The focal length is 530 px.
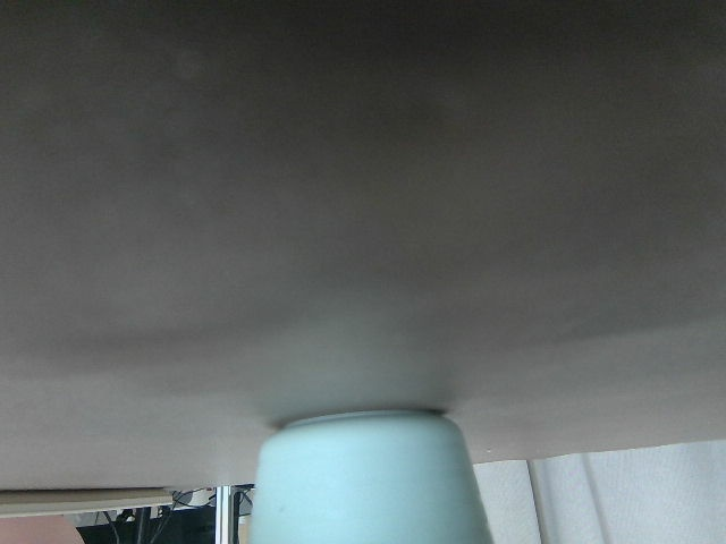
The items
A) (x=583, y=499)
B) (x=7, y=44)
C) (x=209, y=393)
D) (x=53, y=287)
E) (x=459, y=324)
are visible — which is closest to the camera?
(x=7, y=44)

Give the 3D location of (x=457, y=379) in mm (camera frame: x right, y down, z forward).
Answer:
(18, 20, 102)

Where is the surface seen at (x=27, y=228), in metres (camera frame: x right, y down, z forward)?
(-0.024, -0.003, 0.038)

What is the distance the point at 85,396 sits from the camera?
0.304ft

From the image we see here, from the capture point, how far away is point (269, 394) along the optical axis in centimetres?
10.4

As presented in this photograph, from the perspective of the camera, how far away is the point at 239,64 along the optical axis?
26 millimetres

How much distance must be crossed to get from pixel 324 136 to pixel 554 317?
1.89 inches

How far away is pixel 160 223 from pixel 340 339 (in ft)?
0.119

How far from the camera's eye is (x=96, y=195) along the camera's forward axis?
35 mm

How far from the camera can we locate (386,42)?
2.6cm

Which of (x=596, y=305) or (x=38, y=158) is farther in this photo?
(x=596, y=305)

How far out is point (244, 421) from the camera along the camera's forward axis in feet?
0.440

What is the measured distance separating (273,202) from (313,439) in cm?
8.4

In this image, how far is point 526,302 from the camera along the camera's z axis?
0.062 metres

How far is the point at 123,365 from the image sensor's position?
0.075 meters

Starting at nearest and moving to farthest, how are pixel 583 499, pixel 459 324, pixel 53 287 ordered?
pixel 53 287 < pixel 459 324 < pixel 583 499

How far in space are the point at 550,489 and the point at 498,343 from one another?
1085 millimetres

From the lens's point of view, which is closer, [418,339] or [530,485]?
[418,339]

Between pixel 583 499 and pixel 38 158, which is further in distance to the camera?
pixel 583 499

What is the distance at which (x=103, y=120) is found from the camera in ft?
0.090

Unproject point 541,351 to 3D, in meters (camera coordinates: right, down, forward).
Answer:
(0.029, 0.013, 0.087)

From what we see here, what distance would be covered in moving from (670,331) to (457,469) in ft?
0.170

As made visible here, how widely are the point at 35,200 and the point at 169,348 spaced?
3.8 centimetres
